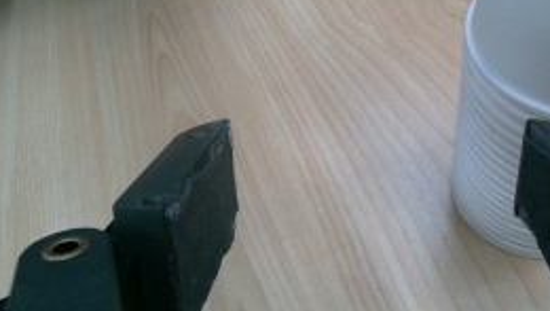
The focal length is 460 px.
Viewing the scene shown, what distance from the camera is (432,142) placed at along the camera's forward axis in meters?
0.225

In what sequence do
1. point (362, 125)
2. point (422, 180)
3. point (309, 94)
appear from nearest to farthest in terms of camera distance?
point (422, 180)
point (362, 125)
point (309, 94)

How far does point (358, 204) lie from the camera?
21.8 cm

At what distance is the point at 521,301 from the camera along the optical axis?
0.572ft

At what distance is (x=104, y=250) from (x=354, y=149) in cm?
17.7

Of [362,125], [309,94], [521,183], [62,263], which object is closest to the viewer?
[62,263]

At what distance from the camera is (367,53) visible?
0.889ft

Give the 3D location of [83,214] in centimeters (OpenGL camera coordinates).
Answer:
(-9.9, -3.1, -26.0)

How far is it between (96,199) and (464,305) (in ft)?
0.636

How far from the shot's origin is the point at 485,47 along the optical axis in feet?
0.401

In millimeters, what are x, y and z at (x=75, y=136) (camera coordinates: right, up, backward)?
(-119, 12, -296)

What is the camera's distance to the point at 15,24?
0.386 m

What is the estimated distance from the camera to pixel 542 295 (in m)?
0.173

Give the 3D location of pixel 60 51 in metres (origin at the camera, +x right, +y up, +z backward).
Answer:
(-0.153, 0.075, -0.350)

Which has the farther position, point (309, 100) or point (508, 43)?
point (309, 100)

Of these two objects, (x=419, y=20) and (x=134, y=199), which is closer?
(x=134, y=199)

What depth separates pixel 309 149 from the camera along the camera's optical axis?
0.798 ft

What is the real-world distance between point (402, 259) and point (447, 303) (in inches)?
1.01

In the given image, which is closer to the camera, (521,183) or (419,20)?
(521,183)

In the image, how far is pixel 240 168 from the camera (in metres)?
0.249

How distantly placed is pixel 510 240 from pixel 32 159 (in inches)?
10.51

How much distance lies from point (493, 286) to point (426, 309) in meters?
0.029

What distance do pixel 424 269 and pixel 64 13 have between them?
13.16 inches
